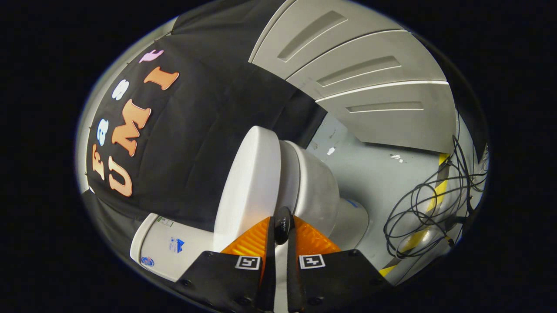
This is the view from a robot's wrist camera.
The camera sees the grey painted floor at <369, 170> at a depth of 49 cm.
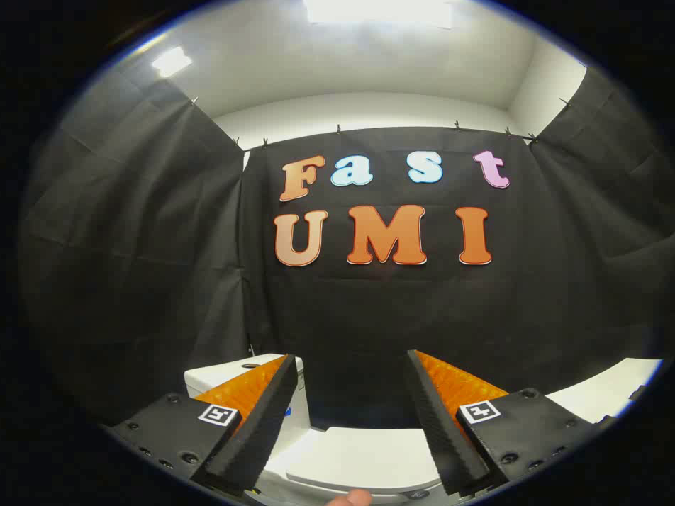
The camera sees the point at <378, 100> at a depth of 170 cm.
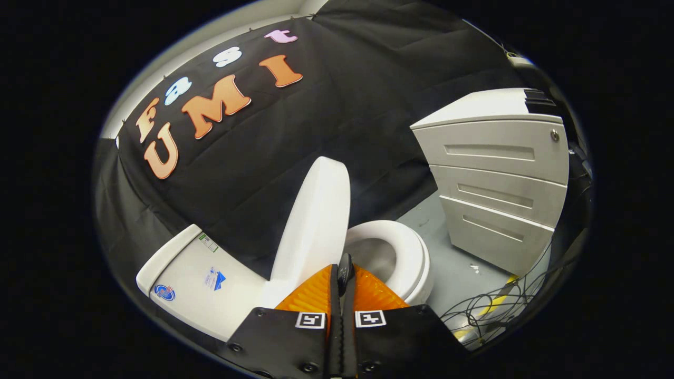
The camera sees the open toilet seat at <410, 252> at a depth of 29 cm.
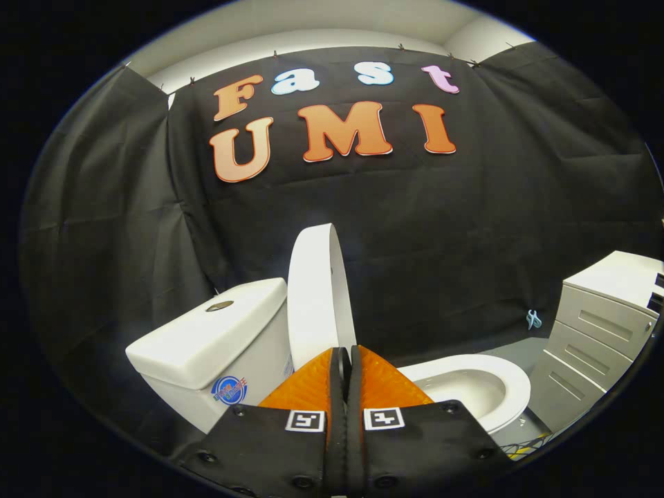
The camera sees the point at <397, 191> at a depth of 88 cm.
